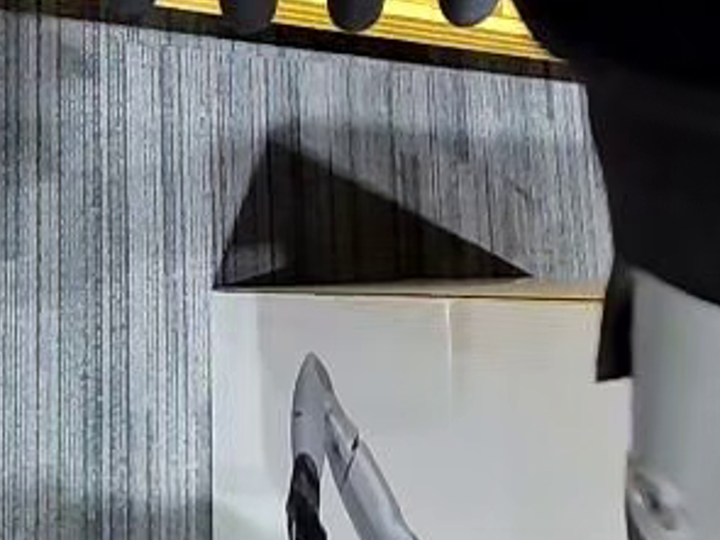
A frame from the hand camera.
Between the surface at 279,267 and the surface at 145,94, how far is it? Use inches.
7.3
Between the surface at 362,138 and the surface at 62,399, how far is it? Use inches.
13.4
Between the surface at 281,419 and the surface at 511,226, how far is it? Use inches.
14.3
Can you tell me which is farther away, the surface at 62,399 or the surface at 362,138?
surface at 362,138
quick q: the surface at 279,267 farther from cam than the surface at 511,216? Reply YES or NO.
NO
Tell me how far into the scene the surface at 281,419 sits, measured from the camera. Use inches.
19.4
